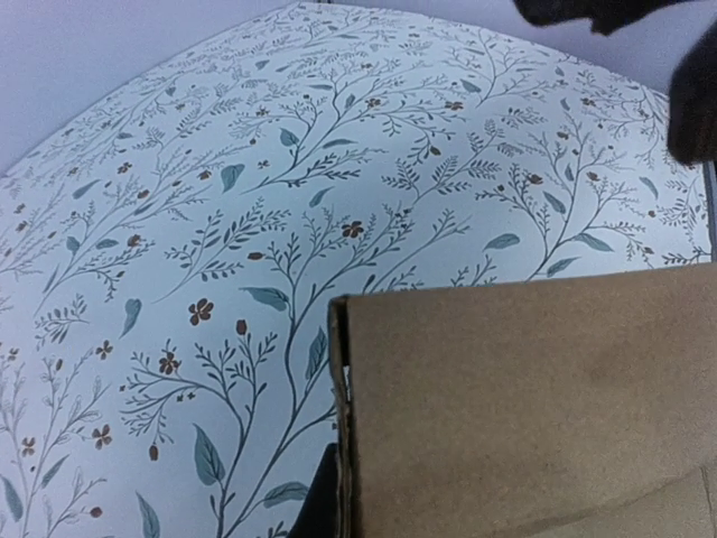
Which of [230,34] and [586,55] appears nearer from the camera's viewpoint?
[586,55]

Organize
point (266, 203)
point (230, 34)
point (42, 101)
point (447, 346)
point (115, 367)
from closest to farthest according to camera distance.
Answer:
point (447, 346)
point (115, 367)
point (266, 203)
point (42, 101)
point (230, 34)

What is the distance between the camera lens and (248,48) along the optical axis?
468 millimetres

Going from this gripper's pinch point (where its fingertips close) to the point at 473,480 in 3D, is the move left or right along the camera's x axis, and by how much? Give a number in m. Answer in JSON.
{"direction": "right", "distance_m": 0.019}

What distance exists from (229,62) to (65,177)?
0.257 metres

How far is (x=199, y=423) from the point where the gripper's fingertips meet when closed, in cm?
11.0

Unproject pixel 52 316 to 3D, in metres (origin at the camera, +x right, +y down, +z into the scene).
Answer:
(-0.214, 0.038, 0.210)

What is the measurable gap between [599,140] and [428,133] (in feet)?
0.544

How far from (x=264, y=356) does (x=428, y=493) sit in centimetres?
14.9

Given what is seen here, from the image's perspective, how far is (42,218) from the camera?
279 millimetres

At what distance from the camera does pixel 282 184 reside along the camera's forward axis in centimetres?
27.0

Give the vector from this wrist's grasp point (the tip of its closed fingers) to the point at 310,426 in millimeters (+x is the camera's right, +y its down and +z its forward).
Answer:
(-21, 23, 72)

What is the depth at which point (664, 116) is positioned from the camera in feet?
1.074

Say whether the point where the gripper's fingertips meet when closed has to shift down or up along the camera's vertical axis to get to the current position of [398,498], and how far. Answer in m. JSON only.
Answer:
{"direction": "up", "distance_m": 0.016}

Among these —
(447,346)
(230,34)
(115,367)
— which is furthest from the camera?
(230,34)

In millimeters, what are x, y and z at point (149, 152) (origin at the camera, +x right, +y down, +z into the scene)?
(-196, -105, 318)

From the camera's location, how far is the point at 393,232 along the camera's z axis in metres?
0.235

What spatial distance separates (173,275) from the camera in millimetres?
226

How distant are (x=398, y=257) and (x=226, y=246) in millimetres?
109

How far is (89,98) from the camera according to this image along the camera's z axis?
41.8 centimetres

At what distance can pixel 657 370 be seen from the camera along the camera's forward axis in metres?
0.066

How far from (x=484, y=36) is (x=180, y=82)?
417 millimetres

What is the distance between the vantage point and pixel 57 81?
366mm

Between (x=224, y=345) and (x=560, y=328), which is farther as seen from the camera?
(x=224, y=345)

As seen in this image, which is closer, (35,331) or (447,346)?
(447,346)

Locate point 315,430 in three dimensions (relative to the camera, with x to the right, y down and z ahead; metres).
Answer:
(-0.018, 0.077, 0.164)

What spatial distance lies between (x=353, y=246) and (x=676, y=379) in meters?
0.186
